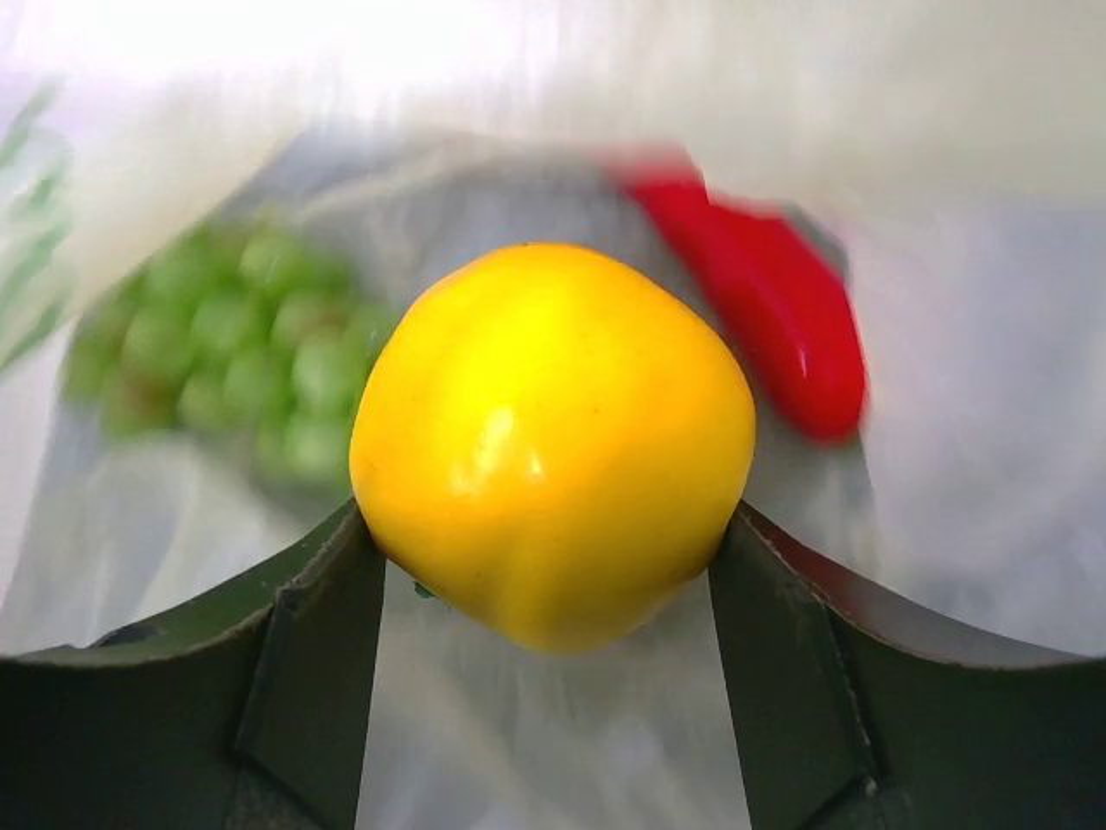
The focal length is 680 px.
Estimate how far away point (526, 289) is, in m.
0.116
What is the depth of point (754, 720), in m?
0.109
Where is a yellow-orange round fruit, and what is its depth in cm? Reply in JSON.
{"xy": [550, 450], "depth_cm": 10.4}
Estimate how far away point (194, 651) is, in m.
0.067
